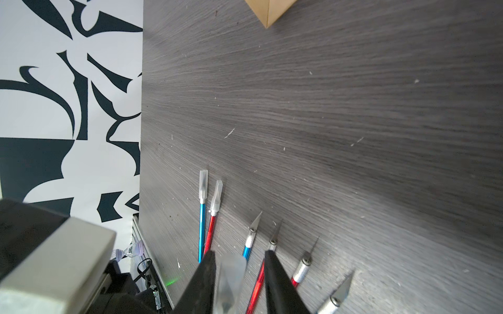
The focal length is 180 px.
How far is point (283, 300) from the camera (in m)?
0.066
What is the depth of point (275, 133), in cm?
17.4
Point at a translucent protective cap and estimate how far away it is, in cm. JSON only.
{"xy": [215, 200], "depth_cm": 23.5}
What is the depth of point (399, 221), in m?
0.109
